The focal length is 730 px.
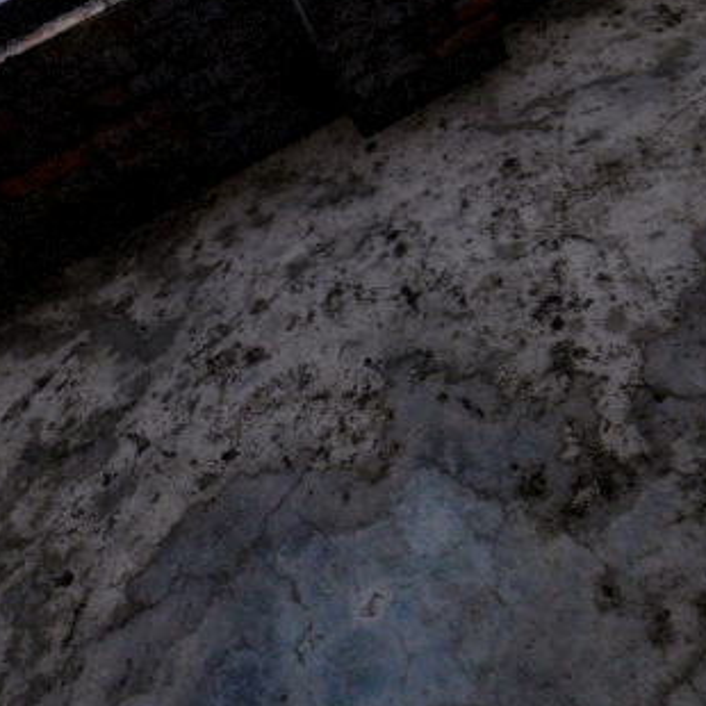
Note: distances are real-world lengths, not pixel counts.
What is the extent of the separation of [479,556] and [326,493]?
0.42 meters

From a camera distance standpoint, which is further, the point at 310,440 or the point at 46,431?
the point at 46,431

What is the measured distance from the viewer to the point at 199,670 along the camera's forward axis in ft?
5.64

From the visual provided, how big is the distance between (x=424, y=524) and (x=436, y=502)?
6 centimetres

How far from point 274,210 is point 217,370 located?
0.63m

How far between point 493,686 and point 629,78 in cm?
184

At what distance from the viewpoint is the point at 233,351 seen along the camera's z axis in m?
2.22

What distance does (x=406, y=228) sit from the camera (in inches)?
87.9

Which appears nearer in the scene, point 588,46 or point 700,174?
point 700,174

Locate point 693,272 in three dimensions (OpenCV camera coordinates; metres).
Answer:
(0.88, -0.21, 1.75)

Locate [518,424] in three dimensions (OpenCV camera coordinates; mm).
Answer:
(403, 169, 1720)

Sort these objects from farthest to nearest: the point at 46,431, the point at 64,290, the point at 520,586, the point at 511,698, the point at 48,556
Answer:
the point at 64,290 > the point at 46,431 > the point at 48,556 > the point at 520,586 > the point at 511,698

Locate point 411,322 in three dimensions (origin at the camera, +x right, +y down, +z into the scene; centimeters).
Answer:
(17, -9, 202)

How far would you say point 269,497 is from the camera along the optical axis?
1.89 m

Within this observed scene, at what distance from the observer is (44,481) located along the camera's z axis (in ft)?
7.29

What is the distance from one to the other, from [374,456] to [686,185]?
3.72ft

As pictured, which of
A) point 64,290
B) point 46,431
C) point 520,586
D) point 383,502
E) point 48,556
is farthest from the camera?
point 64,290

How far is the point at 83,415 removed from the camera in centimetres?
231

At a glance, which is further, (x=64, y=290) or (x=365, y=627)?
(x=64, y=290)

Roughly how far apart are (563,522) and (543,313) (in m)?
0.57

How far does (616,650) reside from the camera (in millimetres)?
1383

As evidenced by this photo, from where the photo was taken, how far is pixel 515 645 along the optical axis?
147 cm

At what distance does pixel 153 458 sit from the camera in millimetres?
2112
